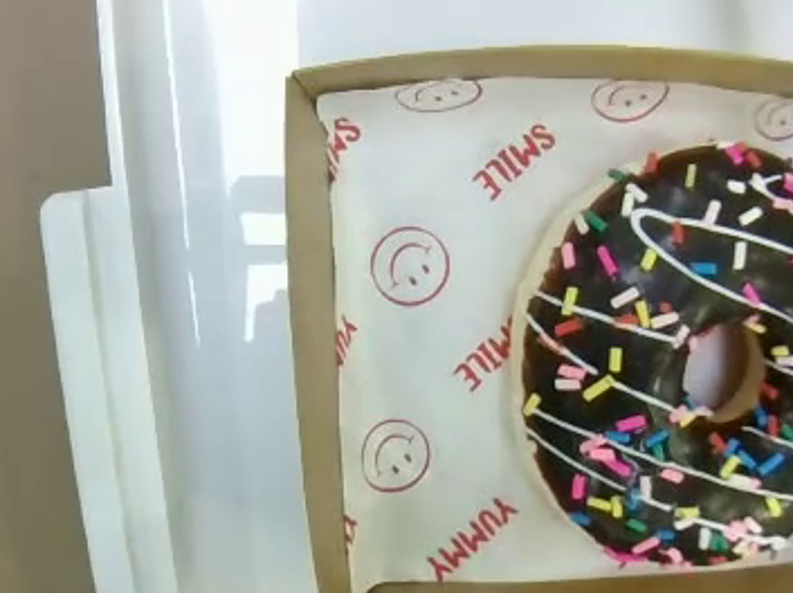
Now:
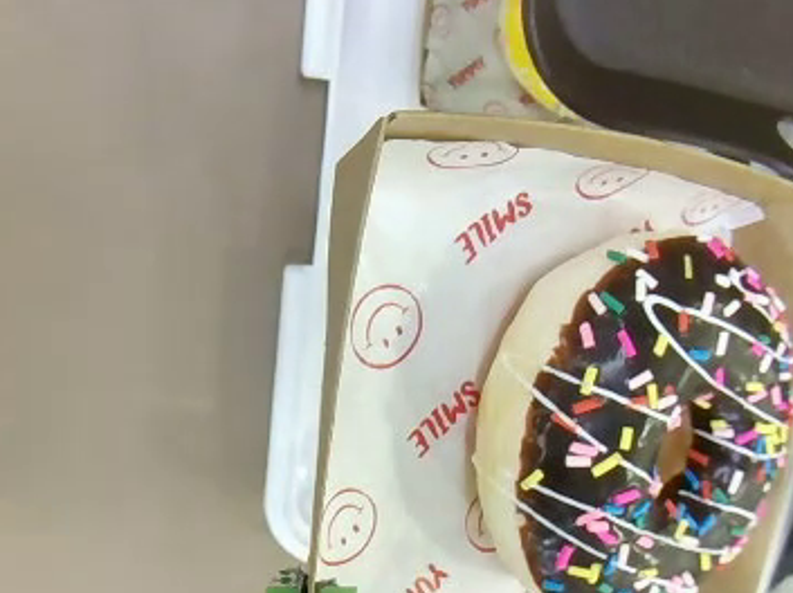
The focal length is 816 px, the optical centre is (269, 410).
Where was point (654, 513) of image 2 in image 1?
moved
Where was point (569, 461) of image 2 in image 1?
moved
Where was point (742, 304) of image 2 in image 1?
moved
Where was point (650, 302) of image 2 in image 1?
moved
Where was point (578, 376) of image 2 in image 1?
moved
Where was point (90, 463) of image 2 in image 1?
out of view
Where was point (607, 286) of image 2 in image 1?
moved
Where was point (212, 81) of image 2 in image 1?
out of view
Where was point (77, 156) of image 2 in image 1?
out of view
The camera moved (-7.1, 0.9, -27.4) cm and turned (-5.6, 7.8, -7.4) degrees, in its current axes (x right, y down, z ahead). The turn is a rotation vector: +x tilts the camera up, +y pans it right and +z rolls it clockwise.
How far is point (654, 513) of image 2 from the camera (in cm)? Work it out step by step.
In image 1: it moved, so can't triangulate
Estimated depth ≈ 17.4 cm
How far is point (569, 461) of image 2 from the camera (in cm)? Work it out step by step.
In image 1: it moved, so can't triangulate
Estimated depth ≈ 16.4 cm
